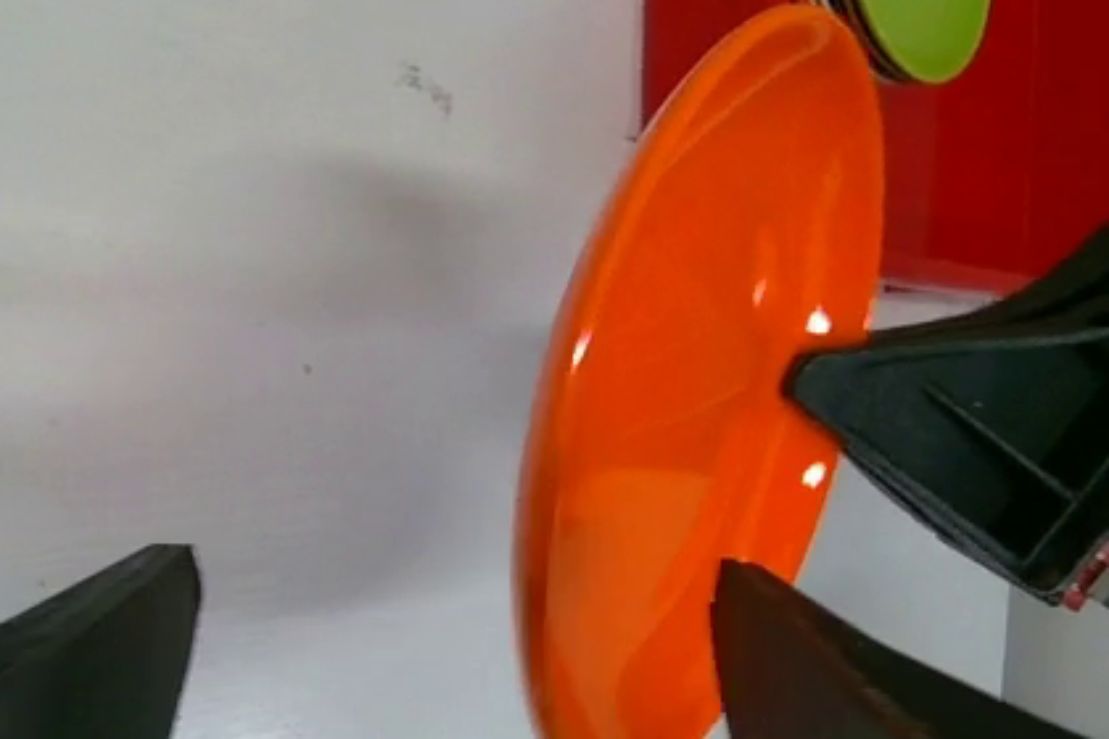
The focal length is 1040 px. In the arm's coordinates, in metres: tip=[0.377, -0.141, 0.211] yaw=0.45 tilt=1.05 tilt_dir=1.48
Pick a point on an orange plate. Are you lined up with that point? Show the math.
Orange plate: pixel (732, 257)
Where the gripper would land, going straight down: (12, 489)
Offset right in the image ≈ 0.100 m
Offset up in the image ≈ 0.058 m
Image right, in the arm's axes = (cos(yaw), sin(yaw)) = (cos(0.45), sin(0.45)) = (0.900, 0.435)
Image up, in the arm's axes = (-sin(yaw), cos(yaw)) = (-0.435, 0.900)
Move = offset right × image right + offset up × image up = 0.100 × (0.900, 0.435) + 0.058 × (-0.435, 0.900) = (0.065, 0.096) m
Goal = tip + move = (0.377, -0.141) + (0.065, 0.096) = (0.442, -0.045) m
Length of the move = √(0.065² + 0.096²) = 0.116 m
Lined up (within 0.02 m)? 0.116 ≥ 0.02, so no
